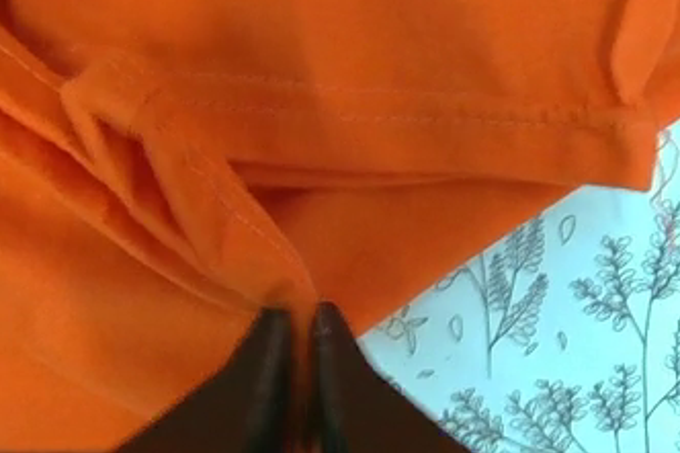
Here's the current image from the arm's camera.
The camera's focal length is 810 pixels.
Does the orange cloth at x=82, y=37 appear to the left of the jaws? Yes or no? yes
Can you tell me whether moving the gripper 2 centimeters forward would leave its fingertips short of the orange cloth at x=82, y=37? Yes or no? yes
